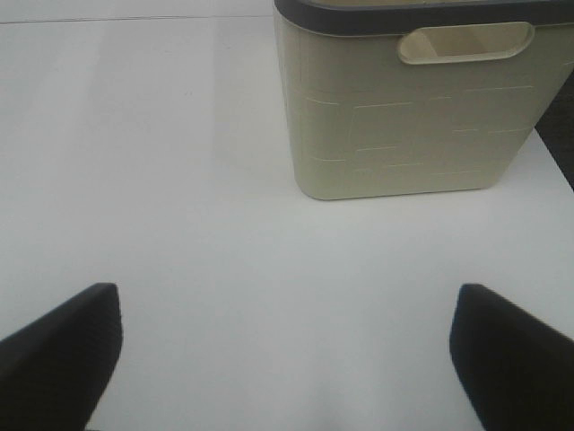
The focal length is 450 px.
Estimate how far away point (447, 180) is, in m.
0.442
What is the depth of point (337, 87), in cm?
32.9
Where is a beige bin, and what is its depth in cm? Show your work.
Position in the image: (404, 108)
Opposite edges: (284, 100), (552, 100)
Size in the image = 552 - 284 = 268 px
Physical size ≈ 21.4 cm
Depth = focal length * physical size / size in the image = 450 * 21.4 / 268 = 35.9 cm
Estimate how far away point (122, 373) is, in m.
0.343
